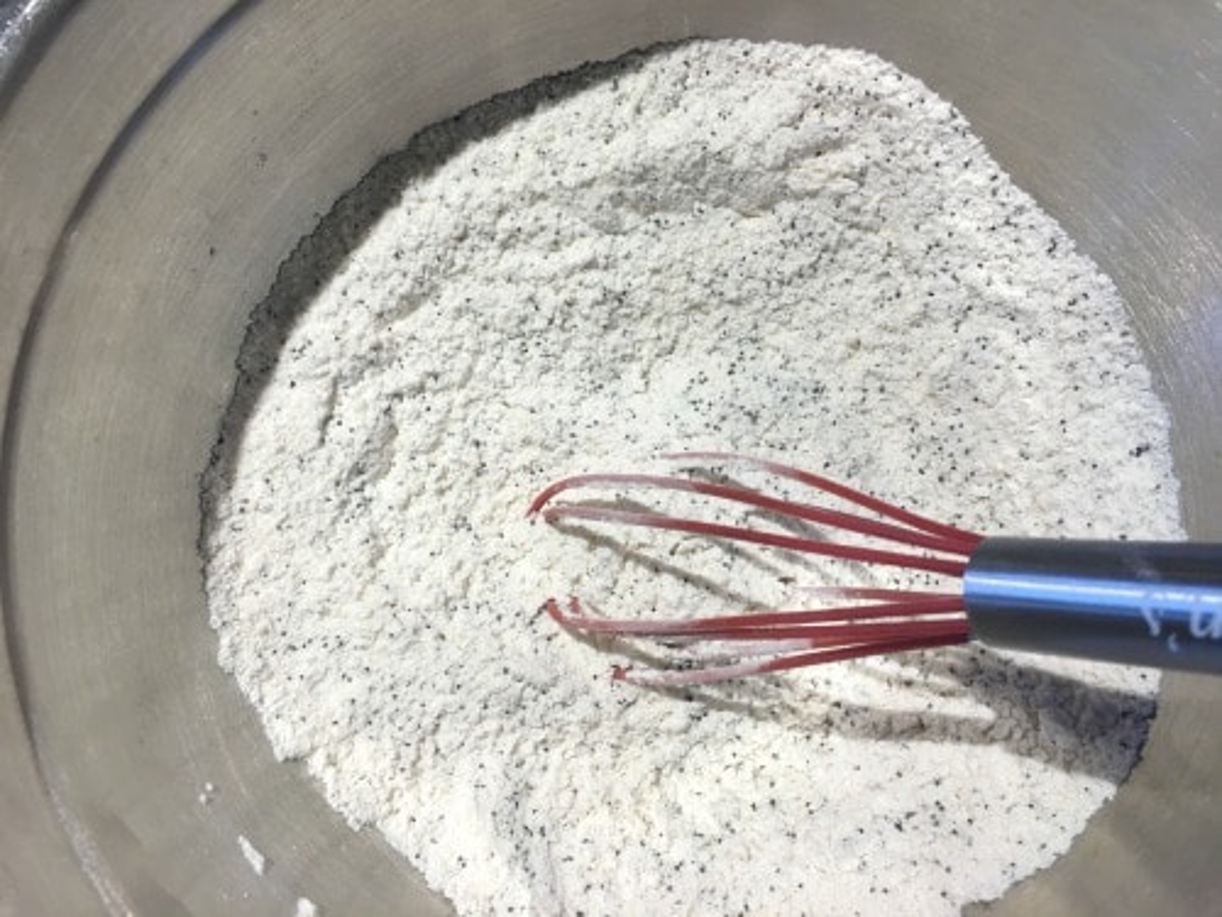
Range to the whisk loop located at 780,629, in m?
0.403 meters
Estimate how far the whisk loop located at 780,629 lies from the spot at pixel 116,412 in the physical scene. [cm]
15.2 centimeters
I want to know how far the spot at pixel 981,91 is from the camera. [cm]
41.5 centimeters
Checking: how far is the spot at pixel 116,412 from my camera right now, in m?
0.401 meters
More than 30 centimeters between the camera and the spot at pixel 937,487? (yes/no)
yes
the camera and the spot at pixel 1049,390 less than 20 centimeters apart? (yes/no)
no
